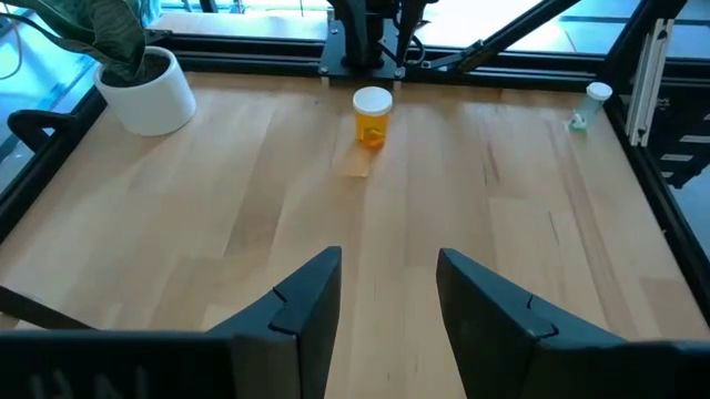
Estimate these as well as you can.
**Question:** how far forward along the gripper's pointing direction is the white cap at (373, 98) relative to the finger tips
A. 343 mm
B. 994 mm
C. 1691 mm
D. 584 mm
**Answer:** A.

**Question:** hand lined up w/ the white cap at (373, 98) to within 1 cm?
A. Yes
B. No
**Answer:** B.

